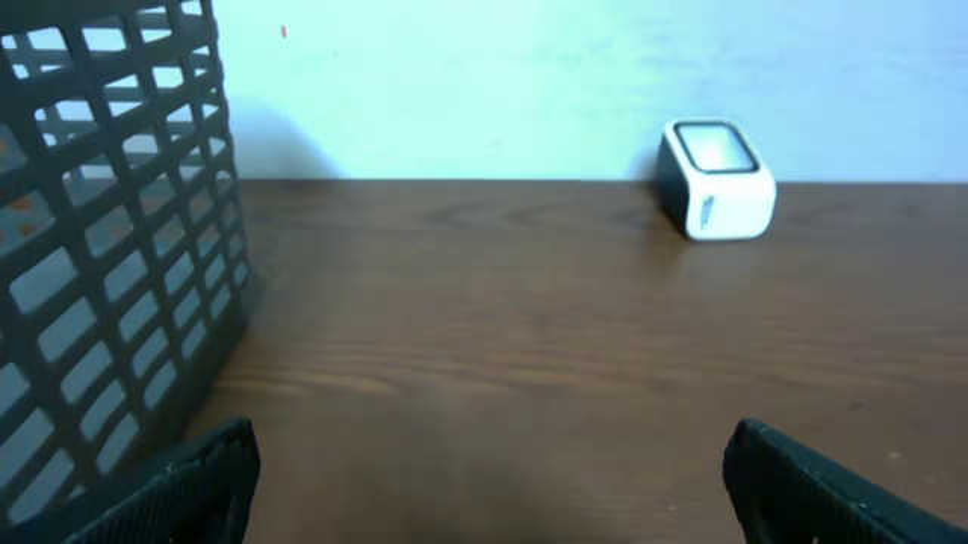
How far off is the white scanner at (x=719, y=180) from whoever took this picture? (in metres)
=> 0.448
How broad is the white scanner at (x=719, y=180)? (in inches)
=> 4.7
